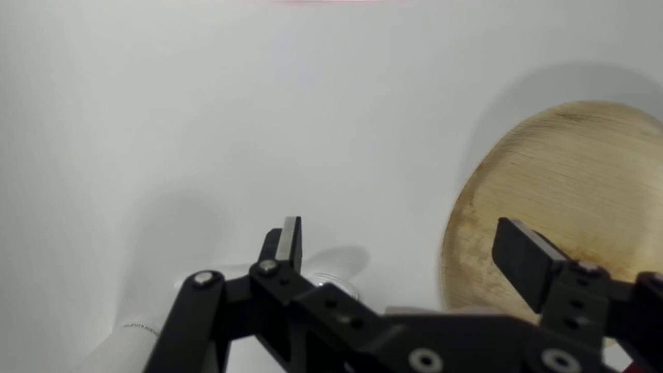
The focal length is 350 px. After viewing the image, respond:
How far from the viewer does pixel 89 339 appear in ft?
1.108

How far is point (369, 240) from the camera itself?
0.333 meters

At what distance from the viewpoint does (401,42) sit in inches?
11.41

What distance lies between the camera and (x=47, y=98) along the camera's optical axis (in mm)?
280

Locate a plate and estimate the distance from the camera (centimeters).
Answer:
[579, 191], 33.8 centimeters

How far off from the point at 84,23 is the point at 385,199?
0.914 feet

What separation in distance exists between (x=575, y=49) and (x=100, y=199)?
16.75 inches

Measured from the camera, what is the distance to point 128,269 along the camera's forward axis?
0.322 metres

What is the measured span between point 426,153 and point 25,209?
34.8cm

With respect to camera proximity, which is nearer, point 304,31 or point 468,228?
point 304,31

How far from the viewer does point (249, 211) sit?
0.317 m

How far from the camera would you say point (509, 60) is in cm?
30.0

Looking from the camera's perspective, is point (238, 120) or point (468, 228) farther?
point (468, 228)

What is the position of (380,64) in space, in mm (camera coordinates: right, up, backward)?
(45, 100, -293)

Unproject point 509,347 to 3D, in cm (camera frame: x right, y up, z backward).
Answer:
(3.9, -3.5, -7.6)

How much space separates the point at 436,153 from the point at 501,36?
10.8 cm

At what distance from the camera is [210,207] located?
0.313 m

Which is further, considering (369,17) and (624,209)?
(624,209)
